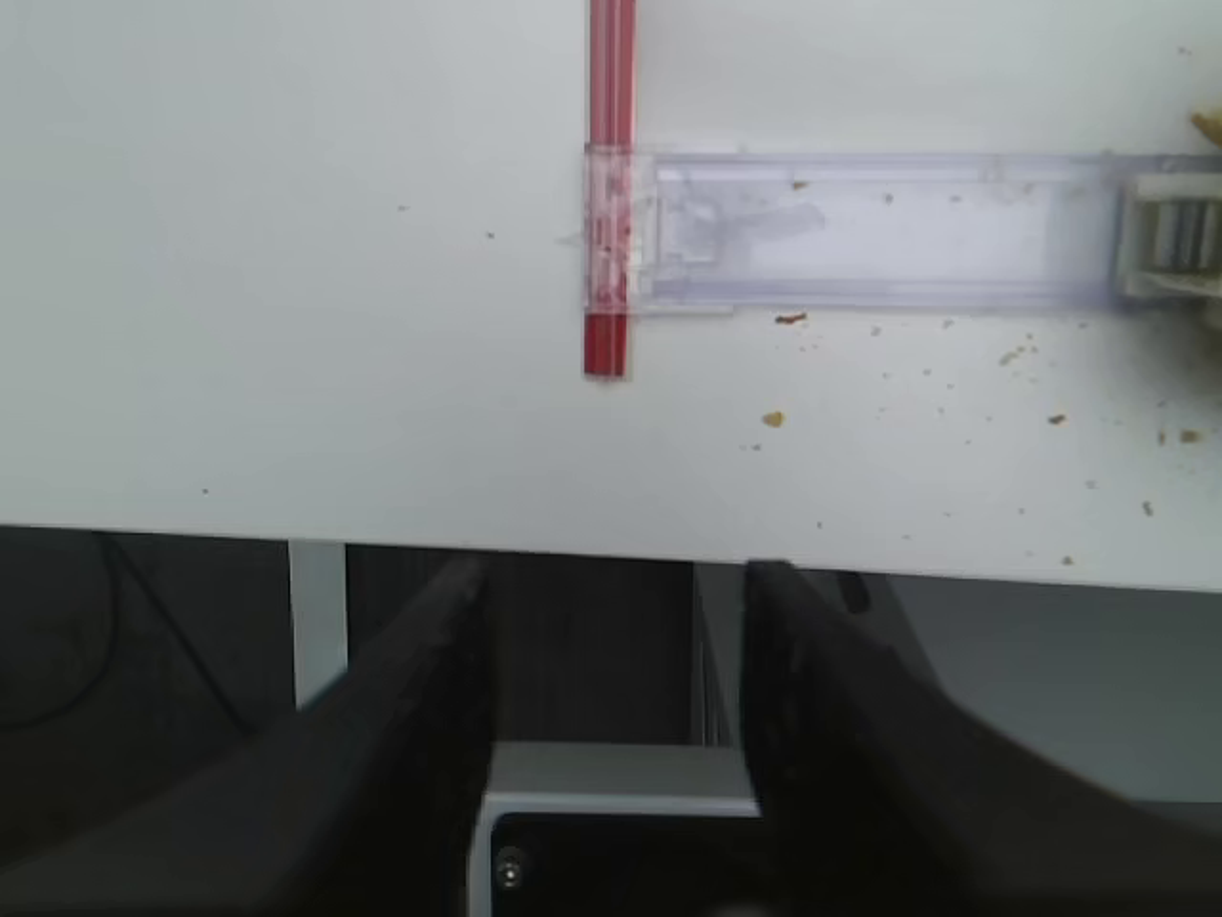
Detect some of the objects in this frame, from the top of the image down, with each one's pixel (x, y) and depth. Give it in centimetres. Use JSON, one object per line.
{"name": "red pencil", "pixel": [598, 42], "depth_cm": 21.6}
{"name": "clear plastic case", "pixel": [669, 232], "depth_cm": 22.3}

